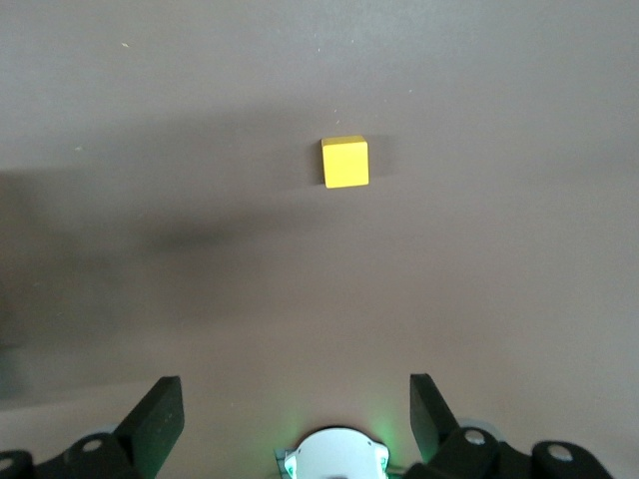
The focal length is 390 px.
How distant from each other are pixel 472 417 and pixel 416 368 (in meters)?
0.16

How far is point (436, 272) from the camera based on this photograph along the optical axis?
55.8cm

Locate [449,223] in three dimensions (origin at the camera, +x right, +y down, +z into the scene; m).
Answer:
(0.174, -0.025, 0.526)

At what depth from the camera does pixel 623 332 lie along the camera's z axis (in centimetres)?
61.2

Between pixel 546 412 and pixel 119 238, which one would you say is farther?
pixel 546 412

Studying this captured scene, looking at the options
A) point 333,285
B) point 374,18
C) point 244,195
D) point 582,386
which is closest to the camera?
point 374,18

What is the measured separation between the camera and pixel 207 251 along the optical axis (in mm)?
534

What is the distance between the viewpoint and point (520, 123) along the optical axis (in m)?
0.47

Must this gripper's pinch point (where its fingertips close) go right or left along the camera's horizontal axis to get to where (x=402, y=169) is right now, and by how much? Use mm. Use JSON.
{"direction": "right", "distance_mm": 114}

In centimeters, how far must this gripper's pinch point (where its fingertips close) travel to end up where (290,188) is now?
36.1

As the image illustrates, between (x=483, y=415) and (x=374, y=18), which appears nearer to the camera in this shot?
(x=374, y=18)

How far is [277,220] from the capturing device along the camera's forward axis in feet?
1.70

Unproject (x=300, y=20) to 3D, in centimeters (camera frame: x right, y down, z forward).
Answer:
(-2.4, -24.2, 42.0)

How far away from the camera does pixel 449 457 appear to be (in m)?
0.10

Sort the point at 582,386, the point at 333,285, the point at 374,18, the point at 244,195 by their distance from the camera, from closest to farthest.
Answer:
1. the point at 374,18
2. the point at 244,195
3. the point at 333,285
4. the point at 582,386

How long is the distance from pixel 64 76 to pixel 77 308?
1.065 feet

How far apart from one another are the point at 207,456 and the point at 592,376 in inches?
27.43

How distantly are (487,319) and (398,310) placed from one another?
142 millimetres

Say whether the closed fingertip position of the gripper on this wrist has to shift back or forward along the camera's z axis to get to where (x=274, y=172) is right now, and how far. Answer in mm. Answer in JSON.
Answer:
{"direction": "forward", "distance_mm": 326}

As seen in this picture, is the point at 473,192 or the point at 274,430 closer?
the point at 473,192

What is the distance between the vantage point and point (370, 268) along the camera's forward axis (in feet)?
1.81

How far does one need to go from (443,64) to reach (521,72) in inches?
3.68

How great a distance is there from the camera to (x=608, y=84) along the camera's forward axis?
455 millimetres

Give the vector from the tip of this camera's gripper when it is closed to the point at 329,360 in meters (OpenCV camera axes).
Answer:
(0.024, 0.133, 0.457)

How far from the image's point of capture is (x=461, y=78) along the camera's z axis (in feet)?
1.47

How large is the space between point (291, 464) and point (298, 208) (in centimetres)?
46.8

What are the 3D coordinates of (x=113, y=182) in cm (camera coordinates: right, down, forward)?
(-26.6, -7.5, 49.0)
